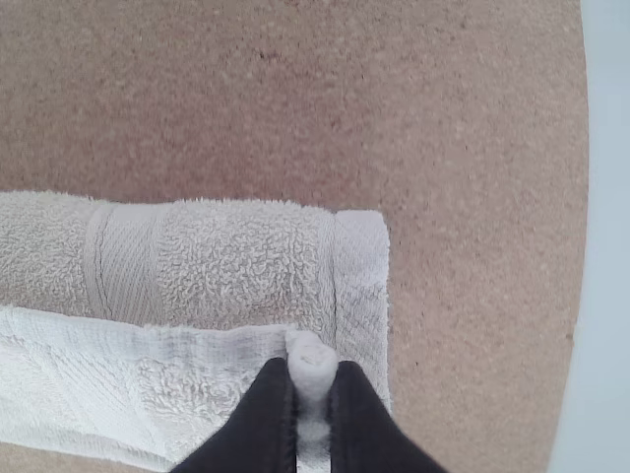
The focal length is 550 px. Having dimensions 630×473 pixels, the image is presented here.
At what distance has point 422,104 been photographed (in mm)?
186

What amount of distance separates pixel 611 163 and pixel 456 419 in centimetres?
12.4

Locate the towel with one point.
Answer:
(236, 262)

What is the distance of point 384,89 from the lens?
18.4 centimetres

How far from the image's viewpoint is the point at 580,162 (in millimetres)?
193

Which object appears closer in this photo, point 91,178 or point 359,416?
point 359,416

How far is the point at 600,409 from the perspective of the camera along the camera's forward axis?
0.666 ft

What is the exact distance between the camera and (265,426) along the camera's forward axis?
65 mm

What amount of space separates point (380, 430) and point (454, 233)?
5.35 inches

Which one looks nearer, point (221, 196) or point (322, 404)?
point (322, 404)

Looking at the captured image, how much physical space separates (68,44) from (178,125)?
0.198 ft

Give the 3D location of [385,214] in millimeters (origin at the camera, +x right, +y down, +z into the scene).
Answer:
(22, -12, 187)

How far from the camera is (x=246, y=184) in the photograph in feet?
0.600

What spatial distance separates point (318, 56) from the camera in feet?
0.596

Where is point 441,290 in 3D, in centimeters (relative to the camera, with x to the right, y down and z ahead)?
(4.3, 1.5, 19.1)

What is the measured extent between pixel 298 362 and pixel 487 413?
0.440 feet

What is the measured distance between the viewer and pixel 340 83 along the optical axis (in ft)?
0.600

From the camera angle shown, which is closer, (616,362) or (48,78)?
(48,78)
